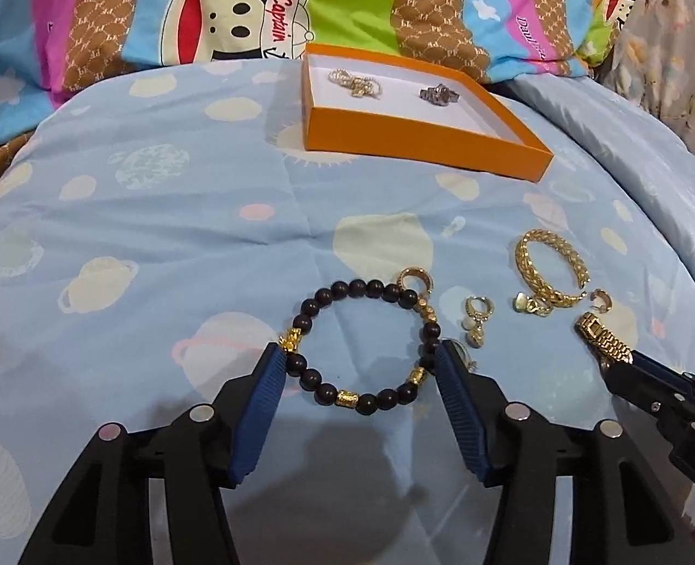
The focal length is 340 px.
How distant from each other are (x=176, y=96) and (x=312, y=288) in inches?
9.42

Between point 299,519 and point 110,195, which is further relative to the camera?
point 110,195

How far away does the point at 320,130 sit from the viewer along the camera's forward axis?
7.88 inches

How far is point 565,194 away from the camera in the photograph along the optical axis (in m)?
0.258

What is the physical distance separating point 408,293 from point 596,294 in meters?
0.142

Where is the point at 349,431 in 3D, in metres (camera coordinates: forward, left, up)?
(0.115, -0.001, -0.055)

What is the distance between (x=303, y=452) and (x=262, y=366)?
0.120ft

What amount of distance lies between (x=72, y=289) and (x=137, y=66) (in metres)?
0.366

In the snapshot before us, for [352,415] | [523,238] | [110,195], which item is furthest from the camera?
[523,238]

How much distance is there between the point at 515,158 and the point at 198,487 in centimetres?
28.1

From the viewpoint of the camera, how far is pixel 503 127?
0.293 metres

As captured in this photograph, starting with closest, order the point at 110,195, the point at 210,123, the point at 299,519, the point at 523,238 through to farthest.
the point at 299,519
the point at 110,195
the point at 523,238
the point at 210,123

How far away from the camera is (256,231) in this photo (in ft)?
0.539

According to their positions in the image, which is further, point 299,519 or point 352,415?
point 352,415

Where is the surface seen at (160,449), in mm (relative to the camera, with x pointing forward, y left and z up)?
(67, 46, -42)

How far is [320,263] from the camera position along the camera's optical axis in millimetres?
159

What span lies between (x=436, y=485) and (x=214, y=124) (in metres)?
0.262

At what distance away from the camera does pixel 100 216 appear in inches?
5.92

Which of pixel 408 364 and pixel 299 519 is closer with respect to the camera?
pixel 299 519

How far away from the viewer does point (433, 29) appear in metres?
0.418

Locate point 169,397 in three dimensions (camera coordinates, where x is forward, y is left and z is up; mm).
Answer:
(109, 67, -44)

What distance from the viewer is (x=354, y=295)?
150 millimetres

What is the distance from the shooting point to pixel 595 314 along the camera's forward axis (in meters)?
0.170
